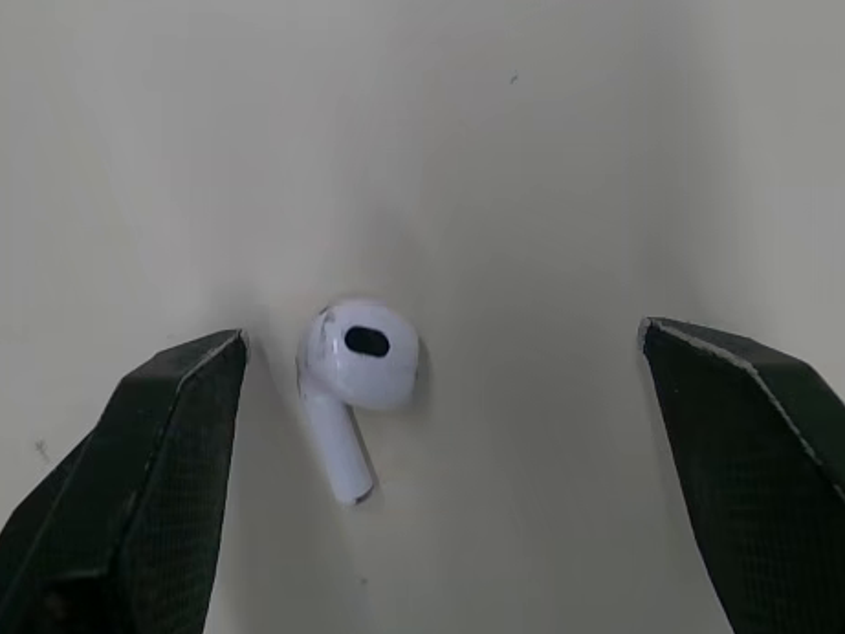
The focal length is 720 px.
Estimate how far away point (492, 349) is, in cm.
10.5
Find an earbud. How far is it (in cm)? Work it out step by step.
Position in the image: (360, 349)
Opposite edges: (319, 455), (382, 306)
Apparent span = sqrt((382 - 319)**2 + (455 - 306)**2) = 162 px
Physical span ~ 2.3 cm
Distance = focal length * physical span / apparent span = 720 * 2.3 / 162 = 10.2 cm
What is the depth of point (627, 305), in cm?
10.5
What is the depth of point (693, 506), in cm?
8.8
